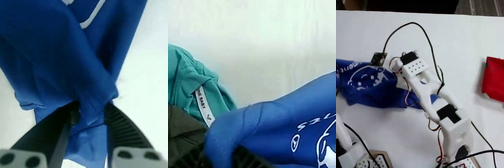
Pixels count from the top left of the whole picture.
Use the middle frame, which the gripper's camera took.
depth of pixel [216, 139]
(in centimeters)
12.3 cm.
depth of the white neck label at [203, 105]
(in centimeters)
28.2 cm.
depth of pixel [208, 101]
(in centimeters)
28.3 cm.
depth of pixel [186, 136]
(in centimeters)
27.3 cm.
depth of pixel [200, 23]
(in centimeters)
31.6 cm.
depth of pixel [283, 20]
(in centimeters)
30.5 cm.
